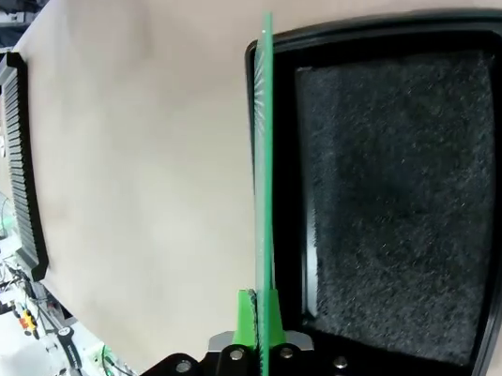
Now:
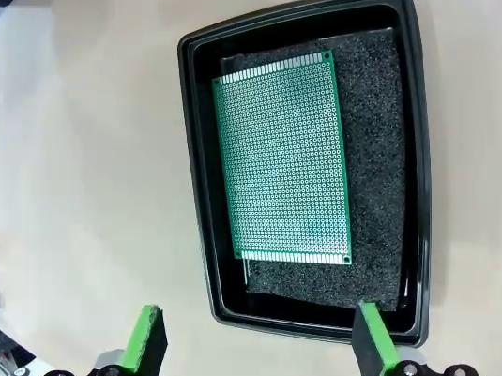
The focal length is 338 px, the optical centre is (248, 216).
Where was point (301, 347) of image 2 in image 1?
out of view
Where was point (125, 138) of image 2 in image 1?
[187, 137]
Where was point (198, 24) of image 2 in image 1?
[273, 22]
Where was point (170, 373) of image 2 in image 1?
hidden
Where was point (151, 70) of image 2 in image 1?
[218, 68]
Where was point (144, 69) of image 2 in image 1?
[211, 66]
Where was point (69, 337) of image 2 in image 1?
[116, 315]
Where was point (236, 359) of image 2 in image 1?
out of view
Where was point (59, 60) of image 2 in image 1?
[121, 41]
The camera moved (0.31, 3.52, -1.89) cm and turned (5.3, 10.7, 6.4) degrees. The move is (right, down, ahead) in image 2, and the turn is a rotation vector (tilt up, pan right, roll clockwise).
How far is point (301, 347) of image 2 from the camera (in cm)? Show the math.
In image 1: out of view, so can't triangulate
Estimated depth ≈ 22.9 cm
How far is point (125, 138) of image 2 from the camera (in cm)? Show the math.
In image 1: (187, 137)
Lens distortion: too large to triangulate
Estimated depth ≈ 26.6 cm
